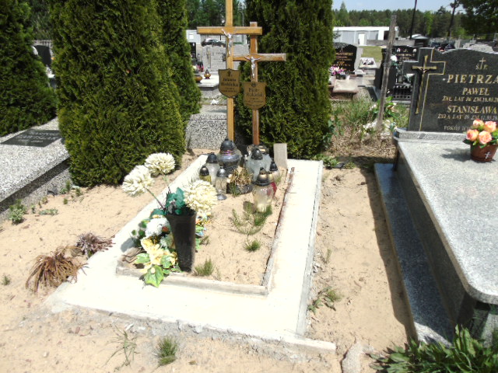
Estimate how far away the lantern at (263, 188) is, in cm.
249.5
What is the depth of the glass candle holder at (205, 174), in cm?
287.4
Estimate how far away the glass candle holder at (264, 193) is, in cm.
249.5
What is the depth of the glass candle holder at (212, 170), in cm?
290.7
